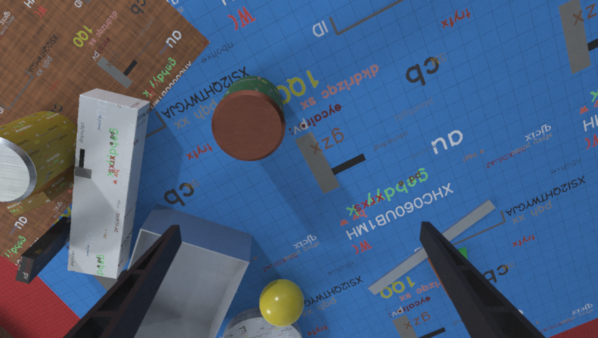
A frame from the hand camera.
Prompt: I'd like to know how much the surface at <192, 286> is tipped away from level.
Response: 0 deg

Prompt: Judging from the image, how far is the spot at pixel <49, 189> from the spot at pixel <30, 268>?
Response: 0.095 metres

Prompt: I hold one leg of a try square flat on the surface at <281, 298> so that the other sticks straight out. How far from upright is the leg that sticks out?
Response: 50 deg

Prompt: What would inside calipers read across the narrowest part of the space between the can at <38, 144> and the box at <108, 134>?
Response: 0.008 metres

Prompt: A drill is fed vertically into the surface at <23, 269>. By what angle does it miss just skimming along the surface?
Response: 90 deg

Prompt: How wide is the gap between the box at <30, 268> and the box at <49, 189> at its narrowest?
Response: 0.039 metres

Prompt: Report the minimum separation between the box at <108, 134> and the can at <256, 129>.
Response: 0.090 metres

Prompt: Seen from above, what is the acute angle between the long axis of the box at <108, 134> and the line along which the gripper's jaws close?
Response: 73 deg

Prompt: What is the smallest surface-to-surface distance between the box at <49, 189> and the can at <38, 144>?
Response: 0.006 metres

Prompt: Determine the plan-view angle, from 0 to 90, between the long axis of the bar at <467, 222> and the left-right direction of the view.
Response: 42 deg

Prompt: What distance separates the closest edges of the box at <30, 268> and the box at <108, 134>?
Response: 0.014 metres

